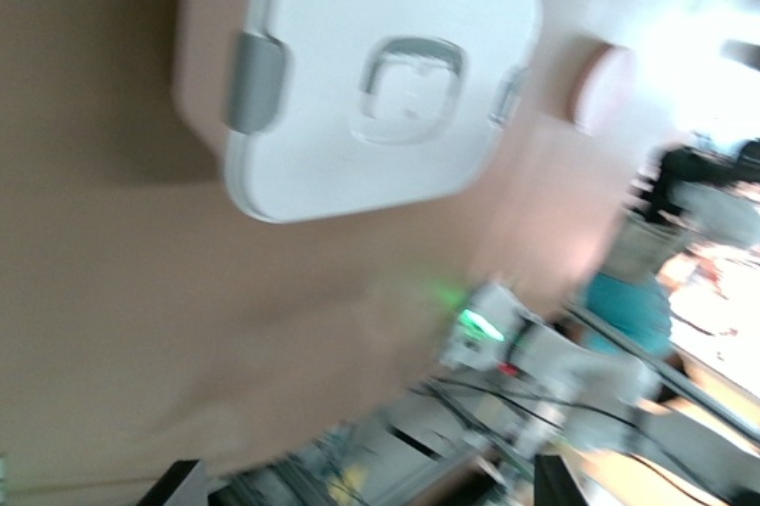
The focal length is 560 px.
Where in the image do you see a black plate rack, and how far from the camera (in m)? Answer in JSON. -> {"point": null, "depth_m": null}
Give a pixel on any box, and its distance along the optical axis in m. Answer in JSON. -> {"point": [377, 66], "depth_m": 0.44}
